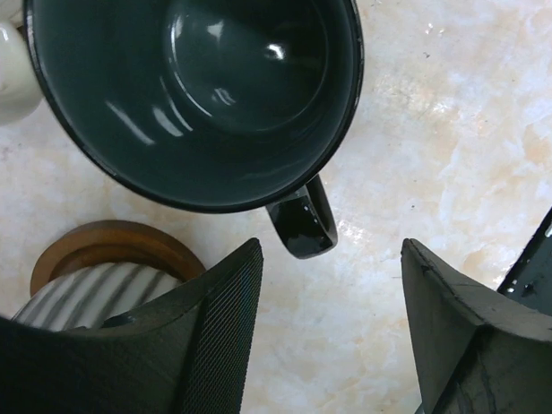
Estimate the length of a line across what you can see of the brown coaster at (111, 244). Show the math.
True span ≈ 8.5 cm
Edges: (36, 261), (186, 247)
Span in the image = √((186 - 36)² + (261 - 247)²) = 151 px
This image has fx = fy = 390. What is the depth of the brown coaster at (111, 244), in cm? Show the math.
Depth = focal length × true span / span in the image = 390 × 8.5 / 151 = 22.0 cm
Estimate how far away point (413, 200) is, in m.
0.23
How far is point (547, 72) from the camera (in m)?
0.20
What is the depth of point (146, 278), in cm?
19.8
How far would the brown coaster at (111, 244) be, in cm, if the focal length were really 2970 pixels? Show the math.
Depth = focal length × true span / span in the image = 2970 × 8.5 / 151 = 167.2 cm
